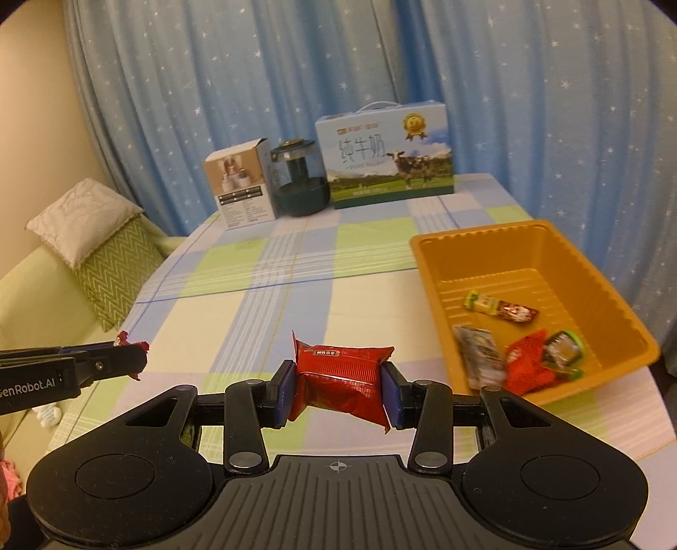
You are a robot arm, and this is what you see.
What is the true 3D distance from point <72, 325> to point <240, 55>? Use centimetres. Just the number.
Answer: 126.5
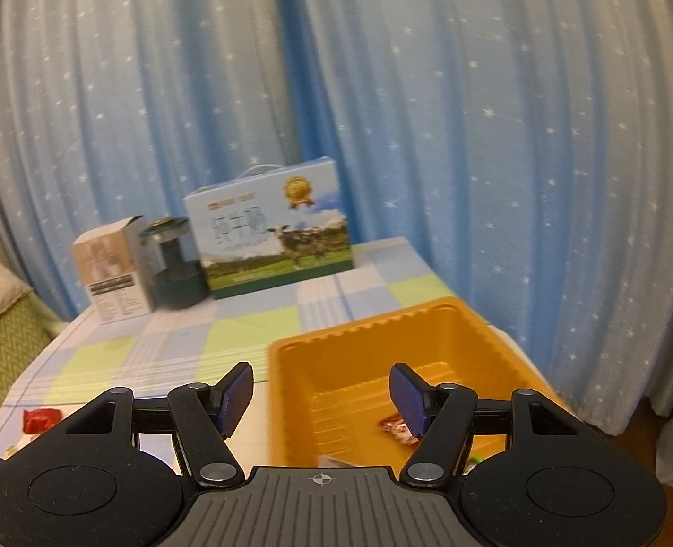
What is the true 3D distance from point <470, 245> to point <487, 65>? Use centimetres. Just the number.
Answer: 42.6
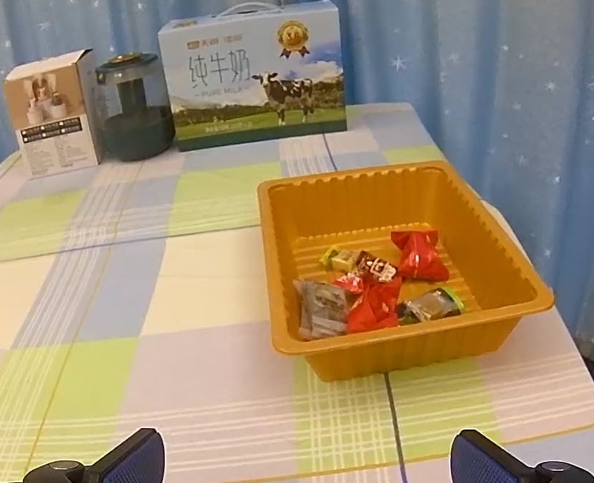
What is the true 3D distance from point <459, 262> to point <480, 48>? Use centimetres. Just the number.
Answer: 58.1
